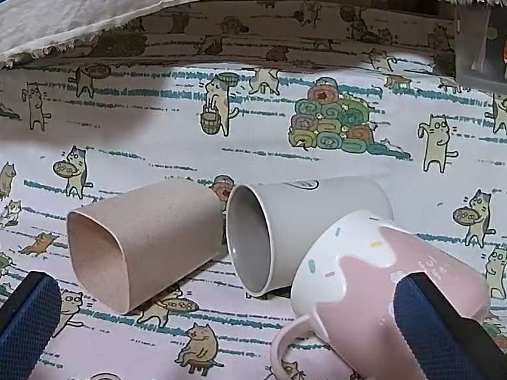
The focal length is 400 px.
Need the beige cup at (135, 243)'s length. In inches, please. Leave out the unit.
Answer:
4.8
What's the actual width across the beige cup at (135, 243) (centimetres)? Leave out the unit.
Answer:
7.4
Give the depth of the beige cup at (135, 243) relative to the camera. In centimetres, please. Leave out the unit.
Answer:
24.8
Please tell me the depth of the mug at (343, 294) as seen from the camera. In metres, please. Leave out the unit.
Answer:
0.190
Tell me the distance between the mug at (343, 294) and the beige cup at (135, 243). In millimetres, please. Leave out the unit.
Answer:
132
